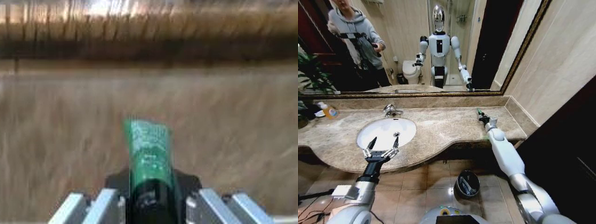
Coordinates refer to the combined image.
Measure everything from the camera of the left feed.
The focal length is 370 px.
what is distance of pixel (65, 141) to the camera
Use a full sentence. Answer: In this image, the depth of pixel (65, 141) is roughly 39.3 cm.
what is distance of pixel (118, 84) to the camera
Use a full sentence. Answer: In this image, the depth of pixel (118, 84) is roughly 38.9 cm.
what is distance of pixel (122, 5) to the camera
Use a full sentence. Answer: In this image, the depth of pixel (122, 5) is roughly 37.4 cm.
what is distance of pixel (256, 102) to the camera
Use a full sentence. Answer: In this image, the depth of pixel (256, 102) is roughly 40.6 cm.
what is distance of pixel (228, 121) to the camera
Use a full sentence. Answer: In this image, the depth of pixel (228, 121) is roughly 40.7 cm.
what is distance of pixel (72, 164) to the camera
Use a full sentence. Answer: In this image, the depth of pixel (72, 164) is roughly 39.8 cm.
